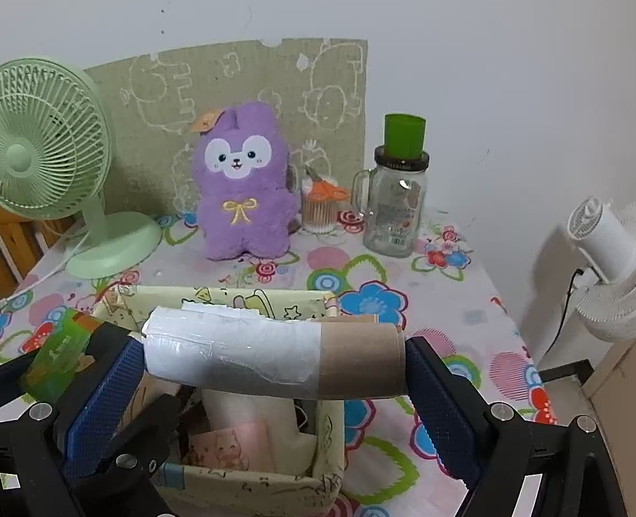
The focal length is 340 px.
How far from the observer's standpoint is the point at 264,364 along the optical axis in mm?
104

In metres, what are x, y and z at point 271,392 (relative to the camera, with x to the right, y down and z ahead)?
(-0.014, 0.044, 0.104)

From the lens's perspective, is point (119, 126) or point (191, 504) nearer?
point (191, 504)

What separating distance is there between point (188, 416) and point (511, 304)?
778 mm

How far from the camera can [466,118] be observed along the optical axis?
491mm

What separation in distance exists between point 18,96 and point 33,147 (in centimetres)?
6.3

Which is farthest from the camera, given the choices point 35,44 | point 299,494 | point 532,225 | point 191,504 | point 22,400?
point 532,225

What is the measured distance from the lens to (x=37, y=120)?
0.795 ft

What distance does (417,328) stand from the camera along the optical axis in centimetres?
36.1

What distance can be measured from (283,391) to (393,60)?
49.0cm

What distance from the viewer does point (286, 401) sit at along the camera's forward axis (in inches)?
8.38

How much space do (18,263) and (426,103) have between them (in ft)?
3.022

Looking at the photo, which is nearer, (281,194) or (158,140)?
(281,194)

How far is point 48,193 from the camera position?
0.296 metres

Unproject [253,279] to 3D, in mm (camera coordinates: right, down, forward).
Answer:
(-82, 27, 426)

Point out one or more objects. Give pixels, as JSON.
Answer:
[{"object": "white fan", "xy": [620, 255]}]

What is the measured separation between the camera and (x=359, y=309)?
385 mm

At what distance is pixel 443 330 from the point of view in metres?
0.358
